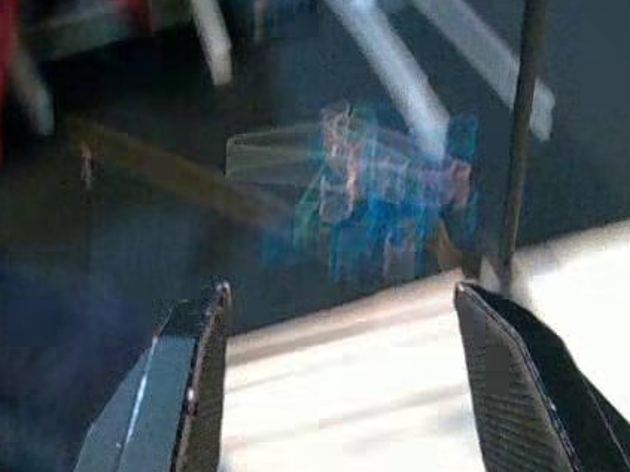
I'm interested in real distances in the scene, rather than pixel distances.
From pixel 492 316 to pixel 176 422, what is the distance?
0.051 m

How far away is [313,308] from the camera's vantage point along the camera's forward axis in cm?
92.1

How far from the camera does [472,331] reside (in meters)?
0.106

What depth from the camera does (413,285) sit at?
0.928m

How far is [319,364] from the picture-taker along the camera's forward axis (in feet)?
2.852

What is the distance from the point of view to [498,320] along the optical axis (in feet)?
0.311

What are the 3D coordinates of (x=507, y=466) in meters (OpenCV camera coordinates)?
(0.028, 0.033, 0.089)

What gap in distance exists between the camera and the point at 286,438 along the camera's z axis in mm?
815

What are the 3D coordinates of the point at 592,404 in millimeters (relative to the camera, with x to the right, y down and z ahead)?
(34, 21, 77)

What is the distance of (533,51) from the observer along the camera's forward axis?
1.905 ft

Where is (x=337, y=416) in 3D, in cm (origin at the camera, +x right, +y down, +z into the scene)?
(2.9, 24.3, 82.4)

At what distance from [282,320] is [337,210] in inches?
8.76

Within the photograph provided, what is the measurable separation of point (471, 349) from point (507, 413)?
20 mm

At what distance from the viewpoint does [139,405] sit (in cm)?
7.7

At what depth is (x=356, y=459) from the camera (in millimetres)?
789
